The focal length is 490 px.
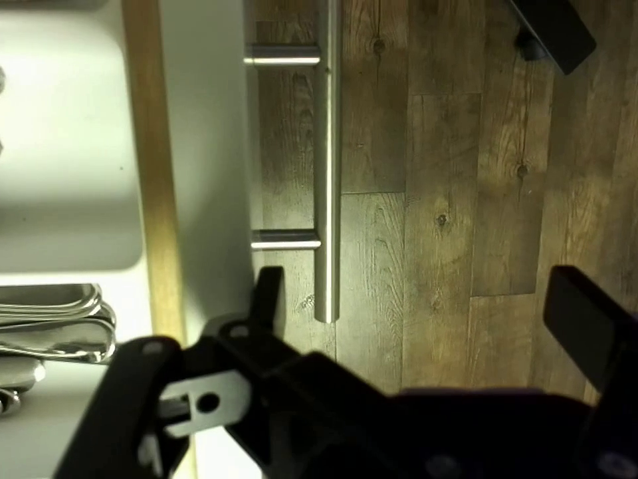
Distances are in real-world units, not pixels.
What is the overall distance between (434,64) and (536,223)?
40.0cm

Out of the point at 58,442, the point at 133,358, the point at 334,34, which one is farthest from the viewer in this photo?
the point at 58,442

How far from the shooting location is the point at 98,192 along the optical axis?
9.08 inches

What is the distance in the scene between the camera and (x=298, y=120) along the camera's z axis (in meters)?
0.941

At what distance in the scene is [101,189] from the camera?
0.231 m

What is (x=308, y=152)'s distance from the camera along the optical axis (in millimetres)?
958

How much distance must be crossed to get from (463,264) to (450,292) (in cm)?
6.7

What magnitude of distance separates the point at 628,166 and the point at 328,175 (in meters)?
1.047

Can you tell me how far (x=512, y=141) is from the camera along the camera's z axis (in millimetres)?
987

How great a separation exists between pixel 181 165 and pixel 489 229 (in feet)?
3.210

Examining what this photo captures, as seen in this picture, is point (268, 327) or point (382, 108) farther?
point (382, 108)

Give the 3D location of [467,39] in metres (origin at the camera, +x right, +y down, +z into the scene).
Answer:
(0.284, -0.382, 0.928)

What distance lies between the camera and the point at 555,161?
1.006 meters

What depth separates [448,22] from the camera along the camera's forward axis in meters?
0.916

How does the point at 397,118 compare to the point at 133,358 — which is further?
the point at 397,118

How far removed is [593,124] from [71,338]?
105.8 cm

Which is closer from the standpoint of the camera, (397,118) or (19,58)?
(19,58)

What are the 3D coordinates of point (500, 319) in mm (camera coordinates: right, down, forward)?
(408, 180, 1086)

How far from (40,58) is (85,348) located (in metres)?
0.135

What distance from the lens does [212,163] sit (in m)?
0.140

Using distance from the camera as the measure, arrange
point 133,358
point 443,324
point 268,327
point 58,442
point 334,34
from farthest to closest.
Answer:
point 443,324 → point 58,442 → point 334,34 → point 268,327 → point 133,358

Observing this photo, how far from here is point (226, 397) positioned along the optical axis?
11.5 cm

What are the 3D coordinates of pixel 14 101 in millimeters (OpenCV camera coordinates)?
(-131, -60, 213)
